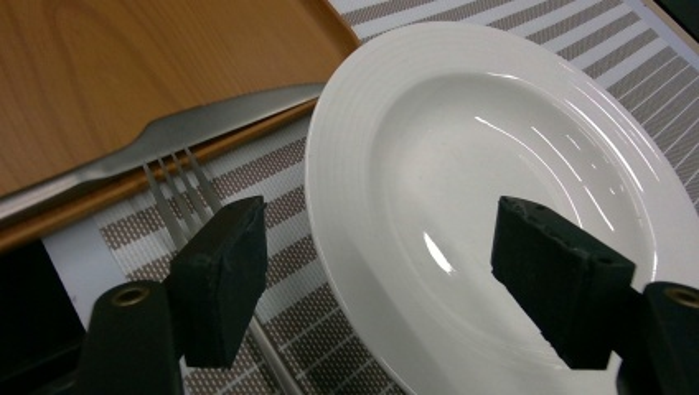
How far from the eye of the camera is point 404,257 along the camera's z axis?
0.517 ft

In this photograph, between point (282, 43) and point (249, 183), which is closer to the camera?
point (249, 183)

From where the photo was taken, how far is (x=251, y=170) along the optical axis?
17.0 centimetres

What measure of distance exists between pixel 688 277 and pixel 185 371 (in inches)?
9.03

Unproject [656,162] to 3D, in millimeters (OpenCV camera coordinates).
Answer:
(174, -20, 201)

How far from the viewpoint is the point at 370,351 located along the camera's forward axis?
11.7 centimetres

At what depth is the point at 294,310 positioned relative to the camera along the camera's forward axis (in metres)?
0.149

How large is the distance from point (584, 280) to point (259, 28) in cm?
19.7

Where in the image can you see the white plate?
(495, 190)

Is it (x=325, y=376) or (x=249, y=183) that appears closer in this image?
(x=325, y=376)

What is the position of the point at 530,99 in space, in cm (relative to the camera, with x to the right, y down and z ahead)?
(10.6, -5.7, 21.0)

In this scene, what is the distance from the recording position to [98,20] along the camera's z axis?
17.6 centimetres

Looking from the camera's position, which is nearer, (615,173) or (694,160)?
(615,173)

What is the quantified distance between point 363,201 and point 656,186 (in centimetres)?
17.1

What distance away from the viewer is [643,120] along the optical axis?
272 millimetres

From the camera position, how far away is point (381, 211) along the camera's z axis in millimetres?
159

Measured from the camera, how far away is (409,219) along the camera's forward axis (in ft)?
0.571

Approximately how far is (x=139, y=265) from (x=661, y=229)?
251 mm
